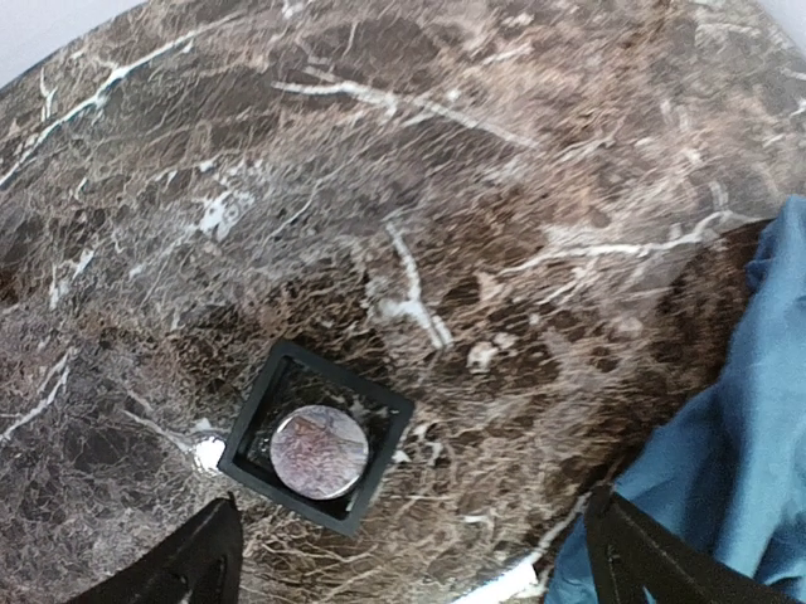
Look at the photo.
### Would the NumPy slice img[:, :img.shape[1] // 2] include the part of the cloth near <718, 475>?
no

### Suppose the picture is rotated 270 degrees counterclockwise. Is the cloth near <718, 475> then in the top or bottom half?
bottom

